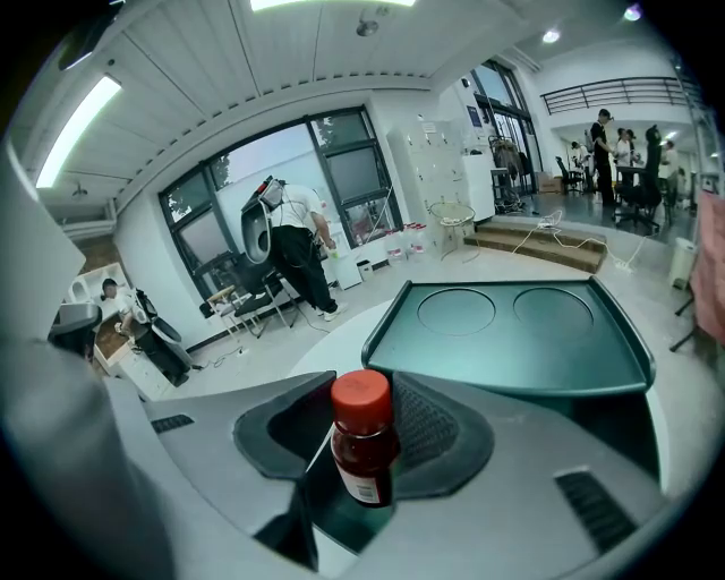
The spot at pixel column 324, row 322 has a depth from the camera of 1.798 m.
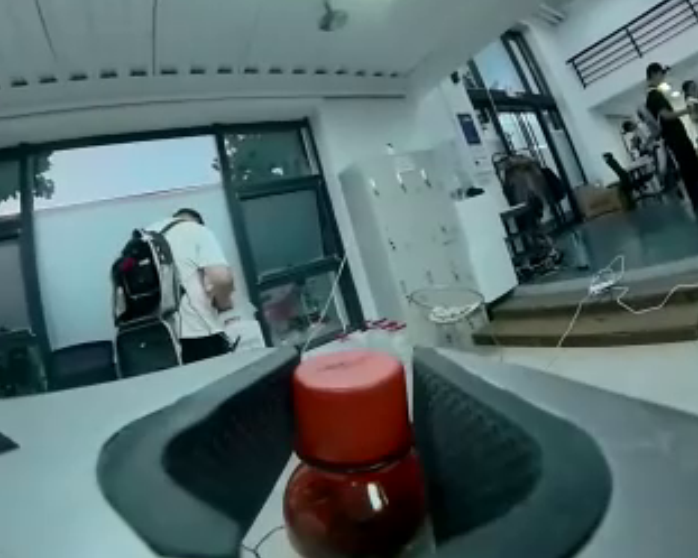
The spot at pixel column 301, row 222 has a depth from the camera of 3.344 m.
